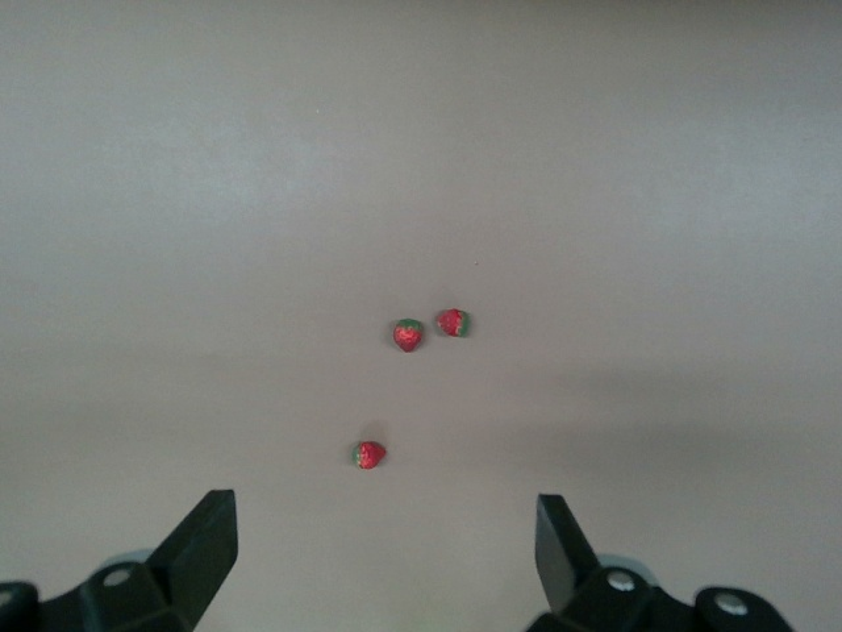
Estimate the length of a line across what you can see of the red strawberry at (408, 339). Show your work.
Physical span ~ 3.8 cm
Endpoints: (408, 319), (408, 352)
Span in pixels = 352 - 319 = 33 px
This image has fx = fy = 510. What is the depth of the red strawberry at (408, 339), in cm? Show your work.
Distance = focal length * physical span / span in pixels = 510 * 3.8 / 33 = 58.7 cm
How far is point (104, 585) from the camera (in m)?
0.103
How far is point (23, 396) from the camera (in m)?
0.622
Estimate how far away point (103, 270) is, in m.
0.595
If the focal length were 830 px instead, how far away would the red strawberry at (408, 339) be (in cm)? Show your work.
Distance = focal length * physical span / span in pixels = 830 * 3.8 / 33 = 95.6 cm
